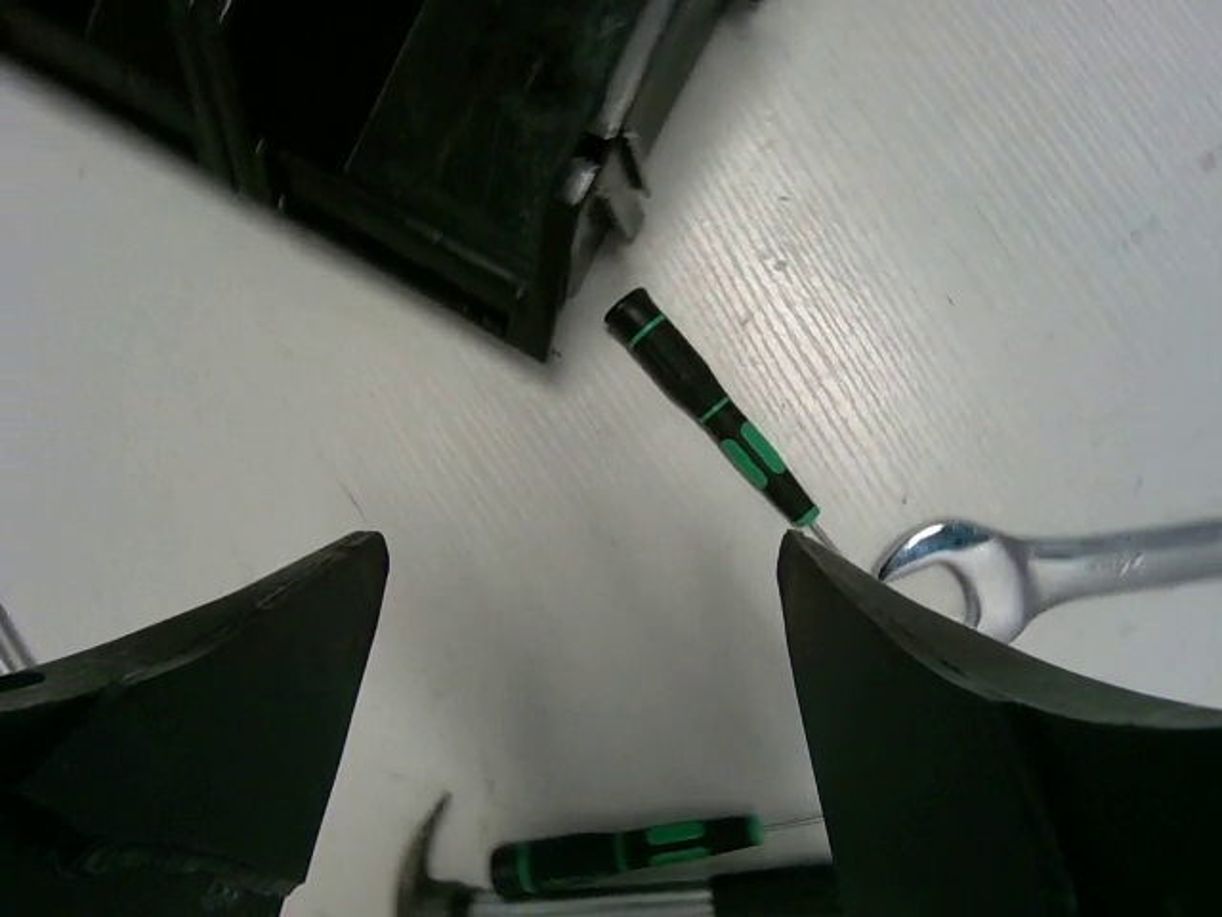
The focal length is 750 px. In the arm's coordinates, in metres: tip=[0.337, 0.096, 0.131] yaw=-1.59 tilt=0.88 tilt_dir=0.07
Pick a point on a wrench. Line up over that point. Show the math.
Wrench: at (1012, 577)
Going straight down, the gripper lands at: (631, 511)
Gap right in the image: about 0.130 m
Gap up in the image: about -0.020 m
Image right, in the arm's axes = (cos(yaw), sin(yaw)) = (cos(-1.59), sin(-1.59)) = (-0.019, -1.000)
Image up, in the arm's axes = (-sin(yaw), cos(yaw)) = (1.000, -0.019)
Move = gap right * image right + gap up * image up = 0.130 * (-0.019, -1.000) + (-0.020) * (1.000, -0.019) = (-0.022, -0.130) m
Goal = tip + move = (0.337, 0.096) + (-0.022, -0.130) = (0.315, -0.034) m
Distance to move = sqrt((-0.022)^2 + (-0.130)^2) = 0.132 m
Lined up before the move (within 0.02 m)? 0.132 >= 0.02, so no
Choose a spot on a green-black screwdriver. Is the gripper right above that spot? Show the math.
Green-black screwdriver: at (638, 323)
Going straight down, the gripper lands at: (631, 511)
Gap right in the image: about 0.004 m
Gap up in the image: about 0.065 m
Image right, in the arm's axes = (cos(yaw), sin(yaw)) = (cos(-1.59), sin(-1.59)) = (-0.019, -1.000)
Image up, in the arm's axes = (-sin(yaw), cos(yaw)) = (1.000, -0.019)
Move = gap right * image right + gap up * image up = 0.004 * (-0.019, -1.000) + 0.065 * (1.000, -0.019) = (0.065, -0.005) m
Goal = tip + move = (0.337, 0.096) + (0.065, -0.005) = (0.402, 0.091) m
Distance to move = sqrt(0.065^2 + (-0.005)^2) = 0.065 m
Lined up (within 0.02 m)? 0.065 >= 0.02, so no
